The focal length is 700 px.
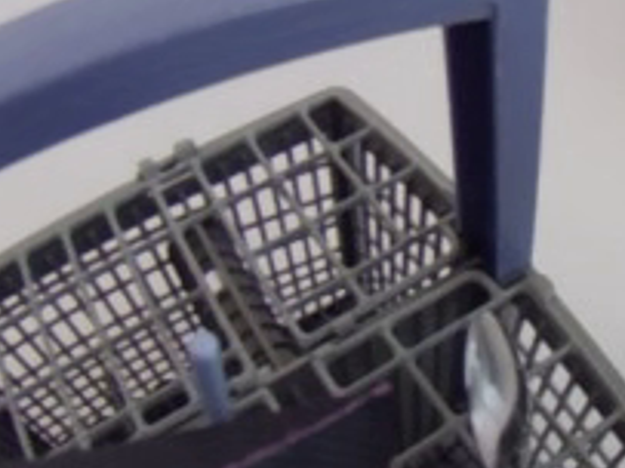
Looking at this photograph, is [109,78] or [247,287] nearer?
[109,78]

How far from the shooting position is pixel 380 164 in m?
0.199

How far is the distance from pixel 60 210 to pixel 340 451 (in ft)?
0.999

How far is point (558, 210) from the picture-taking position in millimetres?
315

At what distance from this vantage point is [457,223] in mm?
160

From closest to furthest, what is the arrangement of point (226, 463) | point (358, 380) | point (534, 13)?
point (226, 463), point (534, 13), point (358, 380)

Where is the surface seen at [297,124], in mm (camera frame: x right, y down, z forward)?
(-5, -31, 202)

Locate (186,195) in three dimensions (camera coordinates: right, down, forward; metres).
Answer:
(-0.036, -0.011, 0.196)

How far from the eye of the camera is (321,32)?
0.084 m

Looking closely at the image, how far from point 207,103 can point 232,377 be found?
9.97 inches

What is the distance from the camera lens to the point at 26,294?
0.185 meters

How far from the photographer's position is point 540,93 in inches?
4.53

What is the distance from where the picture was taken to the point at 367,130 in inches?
7.61

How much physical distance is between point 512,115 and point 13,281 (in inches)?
5.54

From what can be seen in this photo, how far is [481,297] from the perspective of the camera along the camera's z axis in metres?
0.162

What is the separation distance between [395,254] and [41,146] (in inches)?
4.24

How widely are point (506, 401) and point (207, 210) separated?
93 mm

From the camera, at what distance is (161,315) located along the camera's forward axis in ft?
0.549

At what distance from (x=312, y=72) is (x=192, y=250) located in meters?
0.231

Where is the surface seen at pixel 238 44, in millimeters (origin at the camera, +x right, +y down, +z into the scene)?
(-9, -22, 80)

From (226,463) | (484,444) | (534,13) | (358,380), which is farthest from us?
(358,380)

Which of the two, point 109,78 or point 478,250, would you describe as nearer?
point 109,78
